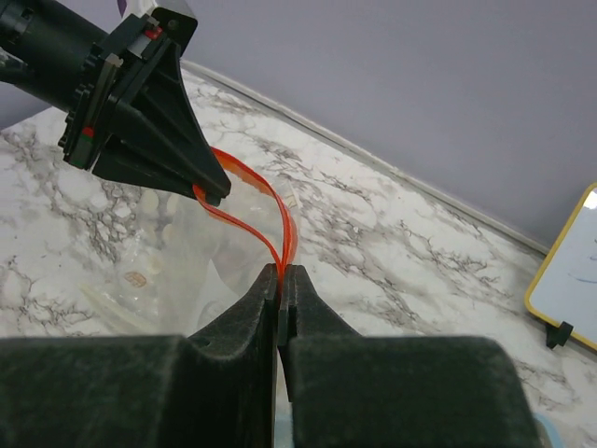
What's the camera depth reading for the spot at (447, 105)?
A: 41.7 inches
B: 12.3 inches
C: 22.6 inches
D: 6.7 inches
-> C
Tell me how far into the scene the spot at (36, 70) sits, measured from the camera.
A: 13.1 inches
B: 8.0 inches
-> B
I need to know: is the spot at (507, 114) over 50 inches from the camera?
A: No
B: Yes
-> A
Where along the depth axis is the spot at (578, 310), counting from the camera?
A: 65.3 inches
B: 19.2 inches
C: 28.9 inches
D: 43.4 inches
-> B
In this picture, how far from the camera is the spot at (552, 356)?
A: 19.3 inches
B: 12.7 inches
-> A
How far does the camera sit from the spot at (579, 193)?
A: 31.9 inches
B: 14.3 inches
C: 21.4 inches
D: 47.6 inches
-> C
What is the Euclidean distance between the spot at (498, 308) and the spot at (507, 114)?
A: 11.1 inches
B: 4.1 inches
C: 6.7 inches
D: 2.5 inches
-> A
